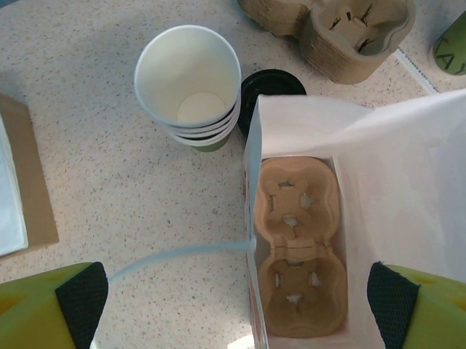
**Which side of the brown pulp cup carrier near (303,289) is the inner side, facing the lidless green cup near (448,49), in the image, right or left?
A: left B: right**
B

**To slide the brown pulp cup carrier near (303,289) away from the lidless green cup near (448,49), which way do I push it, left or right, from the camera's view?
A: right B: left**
B

